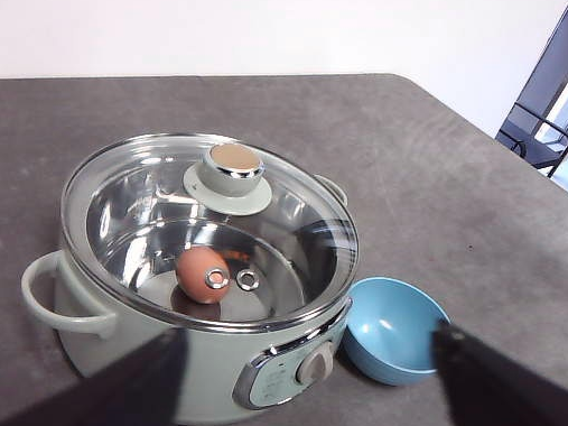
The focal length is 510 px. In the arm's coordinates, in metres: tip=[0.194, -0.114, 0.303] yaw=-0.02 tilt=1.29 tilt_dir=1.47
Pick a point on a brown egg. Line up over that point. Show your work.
Brown egg: pixel (202, 275)
Spot straight below the gripper: below the image
Gap right in the image ~ -0.041 m
Gap up in the image ~ 0.251 m
Image right, in the arm's axes = (cos(yaw), sin(yaw)) = (cos(-0.02), sin(-0.02)) = (1.000, -0.020)
Image up, in the arm's axes = (-sin(yaw), cos(yaw)) = (0.020, 1.000)
Move = gap right * image right + gap up * image up = -0.041 * (1.000, -0.020) + 0.251 * (0.020, 1.000) = (-0.036, 0.252) m
Target = tip + move = (0.194, -0.114) + (-0.036, 0.252) = (0.158, 0.138) m
Distance to move = sqrt((-0.036)**2 + 0.252**2) = 0.255 m
Lined up already (within 0.02 m)? 0.255 >= 0.02, so no
